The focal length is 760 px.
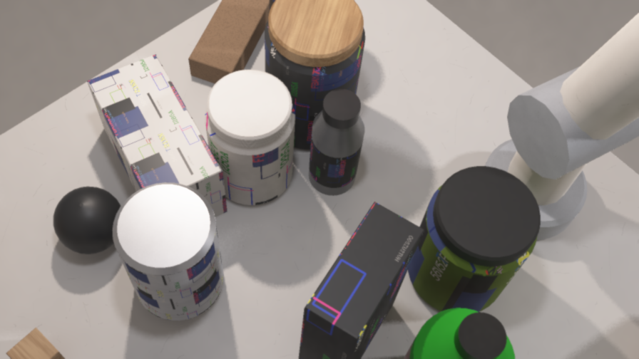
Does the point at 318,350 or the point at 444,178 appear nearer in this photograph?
the point at 318,350

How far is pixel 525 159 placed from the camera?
0.600 m

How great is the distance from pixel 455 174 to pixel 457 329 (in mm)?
139

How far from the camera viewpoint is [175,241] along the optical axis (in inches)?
21.21

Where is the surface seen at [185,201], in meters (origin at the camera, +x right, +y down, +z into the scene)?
(-0.098, 0.016, 0.554)

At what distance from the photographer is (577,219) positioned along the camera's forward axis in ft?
2.263

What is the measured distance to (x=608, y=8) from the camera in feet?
6.628

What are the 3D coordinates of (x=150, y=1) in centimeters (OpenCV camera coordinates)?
(-43.5, -45.8, 194.4)

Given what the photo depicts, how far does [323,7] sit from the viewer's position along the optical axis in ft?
2.000

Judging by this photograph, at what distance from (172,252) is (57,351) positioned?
0.133 m

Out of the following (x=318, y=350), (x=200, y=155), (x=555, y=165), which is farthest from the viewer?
(x=200, y=155)

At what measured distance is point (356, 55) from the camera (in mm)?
611

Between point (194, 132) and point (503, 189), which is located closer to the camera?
point (503, 189)

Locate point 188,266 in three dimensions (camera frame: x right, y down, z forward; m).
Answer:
(-0.092, 0.062, 0.534)

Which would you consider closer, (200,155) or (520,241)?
(520,241)

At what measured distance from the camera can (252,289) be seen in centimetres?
64.0

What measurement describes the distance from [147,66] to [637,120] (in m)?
0.399

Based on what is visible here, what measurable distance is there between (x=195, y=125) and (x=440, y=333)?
0.881ft

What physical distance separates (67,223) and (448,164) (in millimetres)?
343

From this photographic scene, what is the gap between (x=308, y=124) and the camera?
66.4 centimetres

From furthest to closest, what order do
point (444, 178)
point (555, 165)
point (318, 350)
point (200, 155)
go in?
point (444, 178) > point (200, 155) > point (555, 165) > point (318, 350)

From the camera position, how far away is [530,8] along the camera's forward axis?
6.578ft

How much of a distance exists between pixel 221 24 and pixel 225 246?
0.739 feet
